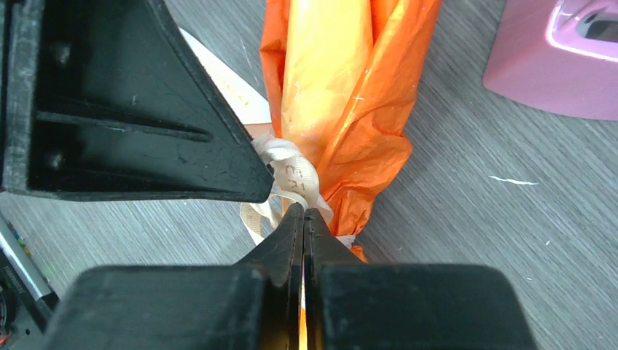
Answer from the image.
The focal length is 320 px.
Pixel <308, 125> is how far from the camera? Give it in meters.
0.153

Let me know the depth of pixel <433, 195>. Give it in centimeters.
20.3

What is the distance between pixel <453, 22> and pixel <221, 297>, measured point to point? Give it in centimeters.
21.5

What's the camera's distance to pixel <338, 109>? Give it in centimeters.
15.0

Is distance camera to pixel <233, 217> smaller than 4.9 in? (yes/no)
No

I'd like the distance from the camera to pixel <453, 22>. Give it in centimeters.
19.2

